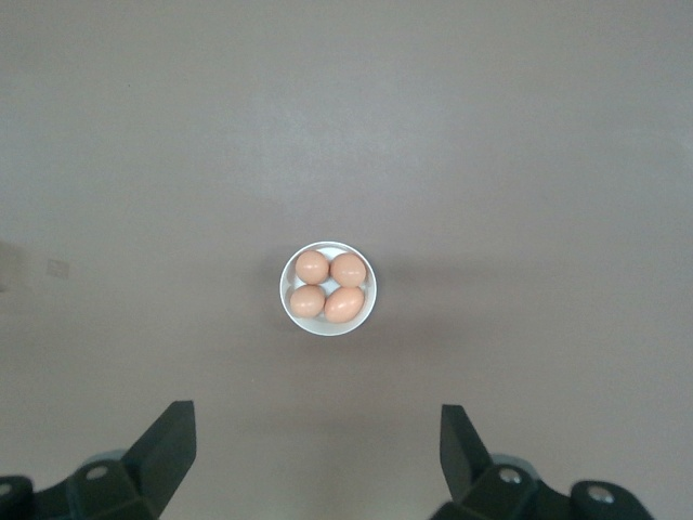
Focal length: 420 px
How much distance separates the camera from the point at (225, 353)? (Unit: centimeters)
58.0cm
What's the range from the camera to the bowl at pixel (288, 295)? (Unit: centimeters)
53.3cm
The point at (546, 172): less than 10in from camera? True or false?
false
